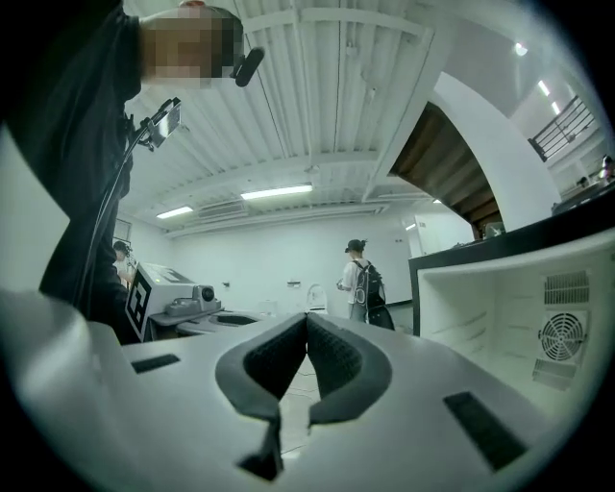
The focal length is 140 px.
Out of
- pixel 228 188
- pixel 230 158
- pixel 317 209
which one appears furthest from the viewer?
pixel 317 209

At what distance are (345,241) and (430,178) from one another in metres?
2.182

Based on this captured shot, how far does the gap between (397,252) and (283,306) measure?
303.5cm

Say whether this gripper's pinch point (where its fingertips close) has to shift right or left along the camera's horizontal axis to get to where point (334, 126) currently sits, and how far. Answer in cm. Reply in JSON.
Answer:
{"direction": "right", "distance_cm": 36.2}

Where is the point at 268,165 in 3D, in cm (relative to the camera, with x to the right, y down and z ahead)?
(-60.3, -124.8, 206.9)

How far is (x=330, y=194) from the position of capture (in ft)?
10.354

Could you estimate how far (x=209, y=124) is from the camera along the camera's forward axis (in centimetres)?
126.3

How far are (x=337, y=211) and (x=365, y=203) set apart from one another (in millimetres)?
668

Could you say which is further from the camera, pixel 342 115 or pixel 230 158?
pixel 230 158

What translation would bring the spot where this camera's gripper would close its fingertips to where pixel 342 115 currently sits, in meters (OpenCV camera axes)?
(0.434, -1.619, 1.276)

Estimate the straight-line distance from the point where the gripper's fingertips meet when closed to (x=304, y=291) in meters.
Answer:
3.326

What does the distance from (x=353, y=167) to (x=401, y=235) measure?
2.173m

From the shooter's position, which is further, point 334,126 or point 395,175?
point 395,175

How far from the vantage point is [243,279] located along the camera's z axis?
3.475m

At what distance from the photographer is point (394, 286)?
3077 mm

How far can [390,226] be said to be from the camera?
11.092 feet

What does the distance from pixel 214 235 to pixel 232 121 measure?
3.291 metres

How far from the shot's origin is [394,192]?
8.879 feet

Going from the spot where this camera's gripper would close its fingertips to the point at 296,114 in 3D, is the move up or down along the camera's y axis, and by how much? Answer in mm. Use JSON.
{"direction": "up", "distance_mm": 1586}

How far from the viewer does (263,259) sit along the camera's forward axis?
11.539ft

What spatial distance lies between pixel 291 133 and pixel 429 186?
7.597 feet

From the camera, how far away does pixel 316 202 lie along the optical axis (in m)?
3.470

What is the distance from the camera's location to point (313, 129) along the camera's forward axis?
5.184 ft

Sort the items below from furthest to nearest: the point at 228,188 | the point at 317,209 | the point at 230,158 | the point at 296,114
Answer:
the point at 317,209 → the point at 228,188 → the point at 230,158 → the point at 296,114

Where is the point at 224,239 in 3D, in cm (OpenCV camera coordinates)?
(-231.3, -15.8, 374.2)

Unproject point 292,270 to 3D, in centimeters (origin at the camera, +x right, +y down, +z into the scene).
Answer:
(-34.5, 59.5, 339.4)

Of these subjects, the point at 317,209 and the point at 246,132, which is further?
the point at 317,209
